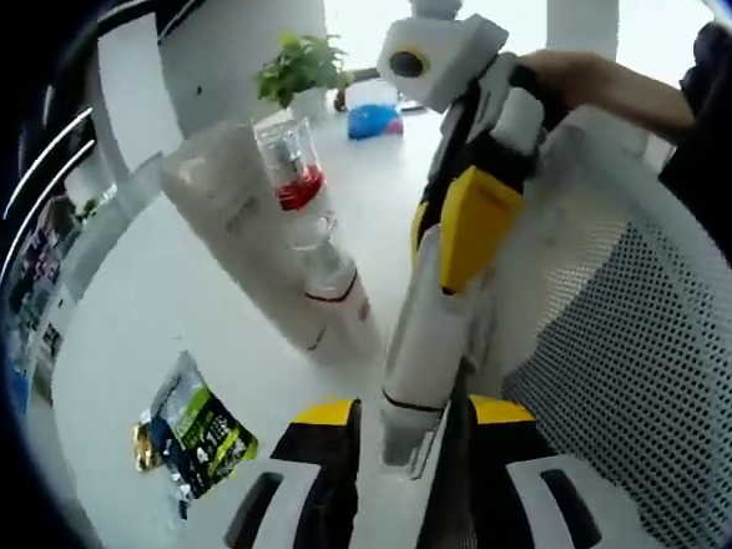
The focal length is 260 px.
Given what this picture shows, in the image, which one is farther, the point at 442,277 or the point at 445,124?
the point at 445,124

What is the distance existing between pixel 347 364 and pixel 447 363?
0.400ft

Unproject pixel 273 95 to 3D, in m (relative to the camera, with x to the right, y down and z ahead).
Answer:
(-0.338, -0.608, 0.716)

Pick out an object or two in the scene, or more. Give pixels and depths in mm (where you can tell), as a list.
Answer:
- smooth matt white table [165, 292]
- standing bottles [314, 248]: 127 mm
- frosted plastic tube [233, 230]: 110 mm
- shiny foil packet [196, 436]

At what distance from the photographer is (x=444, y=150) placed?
0.140m

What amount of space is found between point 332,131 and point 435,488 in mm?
767

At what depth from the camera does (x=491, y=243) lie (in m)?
0.091

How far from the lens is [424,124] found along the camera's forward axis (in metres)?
0.576

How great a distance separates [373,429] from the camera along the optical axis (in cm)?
16.6

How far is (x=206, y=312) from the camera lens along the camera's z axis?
0.282m

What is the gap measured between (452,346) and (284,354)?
6.70 inches

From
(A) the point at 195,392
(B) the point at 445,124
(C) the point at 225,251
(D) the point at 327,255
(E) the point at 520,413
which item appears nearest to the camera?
(E) the point at 520,413

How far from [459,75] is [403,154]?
35.5cm

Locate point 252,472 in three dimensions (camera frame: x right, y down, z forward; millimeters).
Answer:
(-33, 52, 52)

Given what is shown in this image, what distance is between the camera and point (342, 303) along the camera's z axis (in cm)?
15.2

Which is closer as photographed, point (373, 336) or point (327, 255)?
point (327, 255)

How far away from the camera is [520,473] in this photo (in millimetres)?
45

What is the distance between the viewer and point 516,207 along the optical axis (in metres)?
0.088
